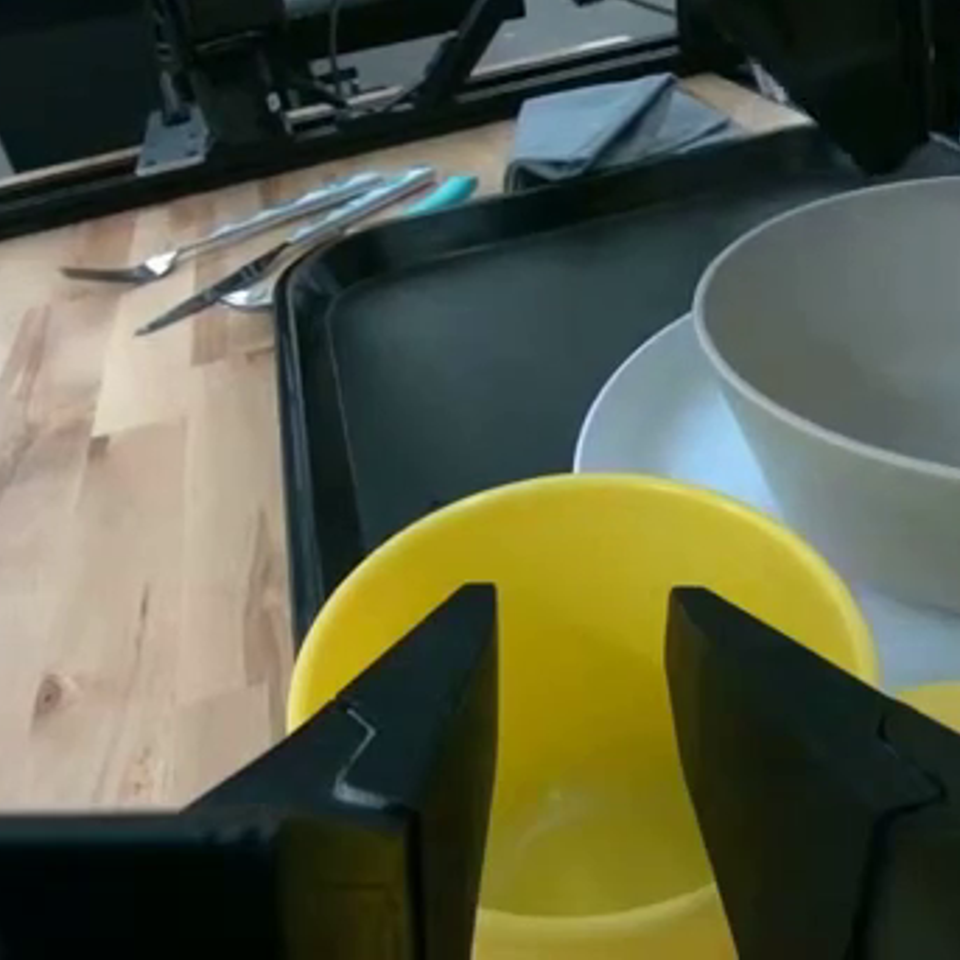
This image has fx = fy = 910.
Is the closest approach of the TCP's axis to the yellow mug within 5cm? yes
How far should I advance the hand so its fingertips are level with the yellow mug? 7.2cm
